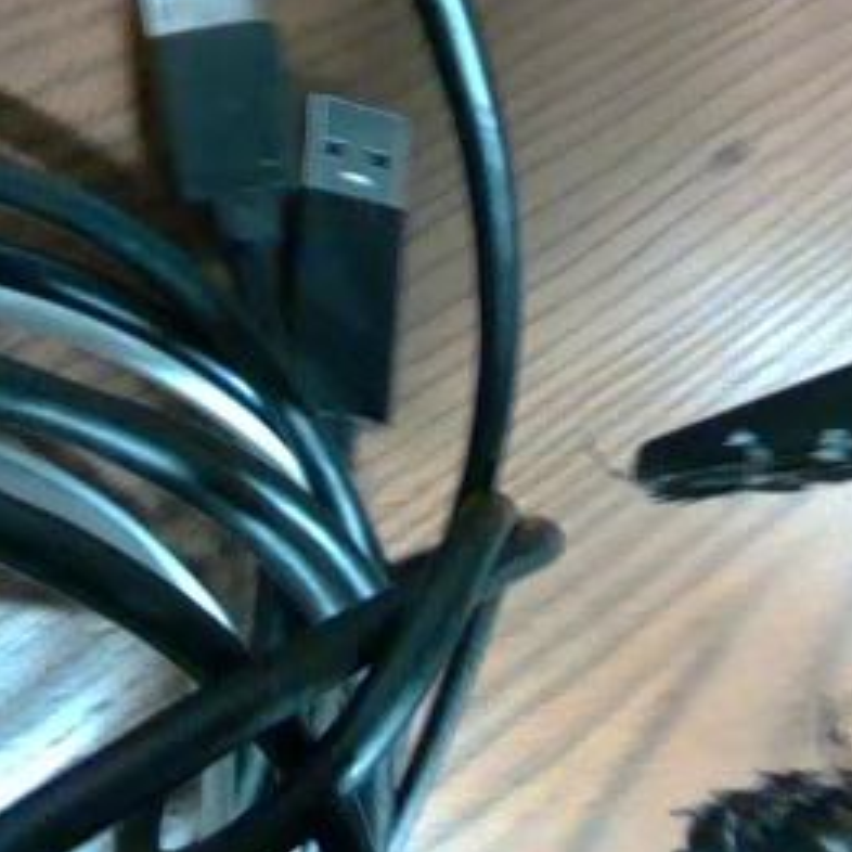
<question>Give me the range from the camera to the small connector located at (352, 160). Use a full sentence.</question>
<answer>The z-distance from the camera to the small connector located at (352, 160) is 13.4 centimeters.</answer>
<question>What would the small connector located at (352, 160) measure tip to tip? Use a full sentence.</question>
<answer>Lengthwise, the small connector located at (352, 160) comes in at around 3.8 centimeters.</answer>
